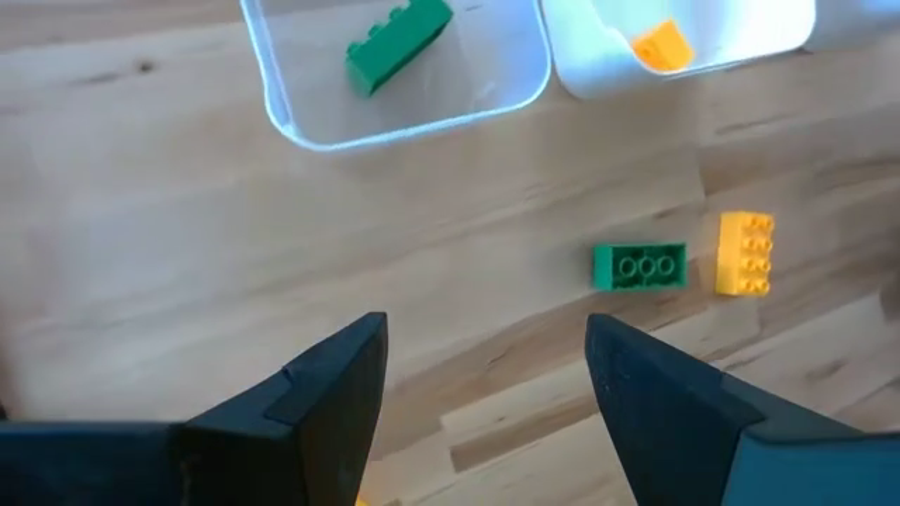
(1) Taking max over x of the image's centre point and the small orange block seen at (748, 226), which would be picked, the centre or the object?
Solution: the object
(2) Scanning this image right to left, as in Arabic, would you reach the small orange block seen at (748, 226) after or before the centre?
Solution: before
